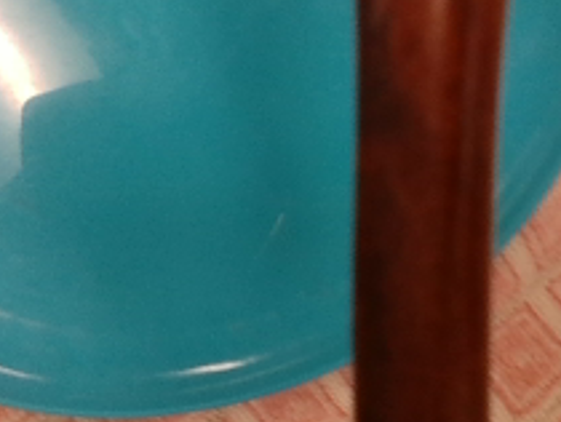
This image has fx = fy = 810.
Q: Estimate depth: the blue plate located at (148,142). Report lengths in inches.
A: The z-distance from the camera to the blue plate located at (148,142) is 6.0 inches.
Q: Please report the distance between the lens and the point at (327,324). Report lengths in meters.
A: Relative to the camera, the point at (327,324) sits at a depth of 0.156 meters.
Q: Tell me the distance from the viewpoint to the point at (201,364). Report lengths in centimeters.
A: The point at (201,364) is at a depth of 15.8 centimeters.
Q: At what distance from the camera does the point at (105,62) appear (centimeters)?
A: The point at (105,62) appears at a camera distance of 15.1 centimeters.
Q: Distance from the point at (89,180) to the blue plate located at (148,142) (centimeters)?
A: The 3D distance between the blue plate located at (148,142) and the point at (89,180) comes to 1.3 centimeters.
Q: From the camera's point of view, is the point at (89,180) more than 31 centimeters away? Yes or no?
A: no
